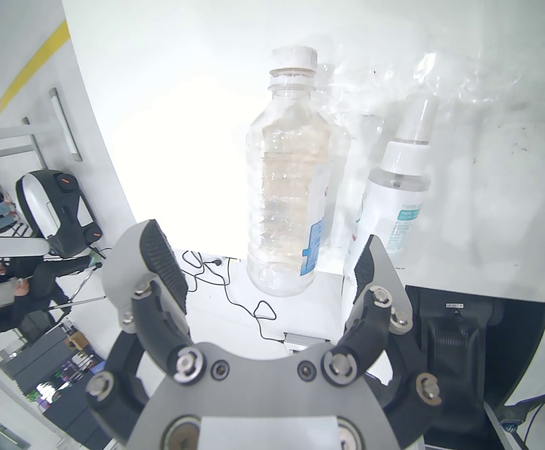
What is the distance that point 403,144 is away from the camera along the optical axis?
12.2 centimetres

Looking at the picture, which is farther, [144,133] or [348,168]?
[144,133]

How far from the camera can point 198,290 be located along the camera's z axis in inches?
55.43

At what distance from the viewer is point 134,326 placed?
77 millimetres

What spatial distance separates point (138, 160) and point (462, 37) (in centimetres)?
33.1

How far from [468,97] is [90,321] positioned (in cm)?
381.5

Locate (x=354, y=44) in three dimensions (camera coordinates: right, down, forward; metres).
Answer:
(0.061, -0.123, 0.129)

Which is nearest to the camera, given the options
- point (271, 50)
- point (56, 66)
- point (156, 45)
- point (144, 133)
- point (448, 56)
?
point (448, 56)

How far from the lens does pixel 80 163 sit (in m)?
1.355

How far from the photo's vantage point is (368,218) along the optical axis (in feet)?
0.475

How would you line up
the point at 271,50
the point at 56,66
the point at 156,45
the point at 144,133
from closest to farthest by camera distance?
the point at 271,50, the point at 156,45, the point at 144,133, the point at 56,66

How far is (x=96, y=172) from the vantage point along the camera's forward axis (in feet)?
4.360

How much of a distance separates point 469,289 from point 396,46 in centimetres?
20.1

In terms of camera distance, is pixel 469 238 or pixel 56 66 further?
pixel 56 66

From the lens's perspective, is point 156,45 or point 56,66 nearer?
point 156,45

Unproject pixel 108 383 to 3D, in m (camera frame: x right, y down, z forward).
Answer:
(-0.051, 0.051, 0.061)

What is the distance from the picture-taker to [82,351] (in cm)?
311.5

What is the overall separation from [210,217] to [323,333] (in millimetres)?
1142

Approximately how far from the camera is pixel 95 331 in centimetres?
274.2

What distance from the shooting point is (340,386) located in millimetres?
54

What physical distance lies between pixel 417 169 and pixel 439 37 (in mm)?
83

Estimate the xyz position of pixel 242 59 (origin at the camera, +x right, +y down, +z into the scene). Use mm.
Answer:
(-19, -137, 161)
